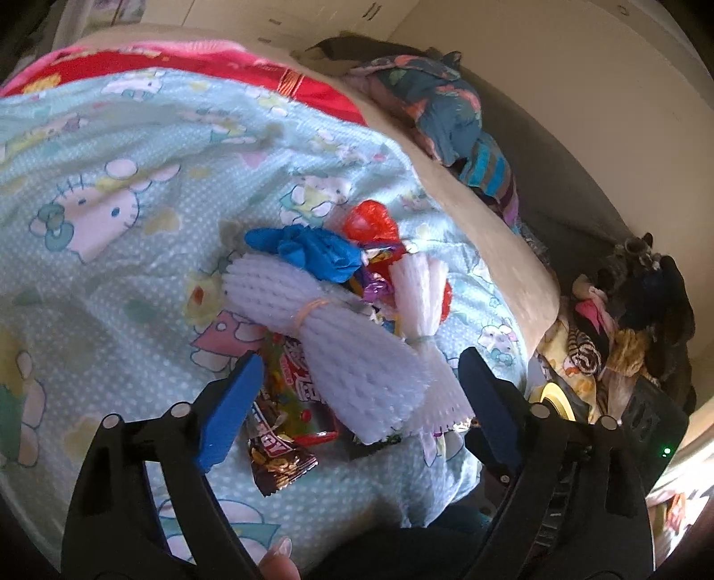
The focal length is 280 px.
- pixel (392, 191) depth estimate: 41.7 cm
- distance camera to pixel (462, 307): 35.6 cm
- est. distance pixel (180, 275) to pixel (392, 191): 34.4 cm
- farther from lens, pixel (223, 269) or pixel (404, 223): pixel (404, 223)
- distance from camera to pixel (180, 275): 15.5 cm
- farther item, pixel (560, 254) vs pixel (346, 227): pixel (560, 254)
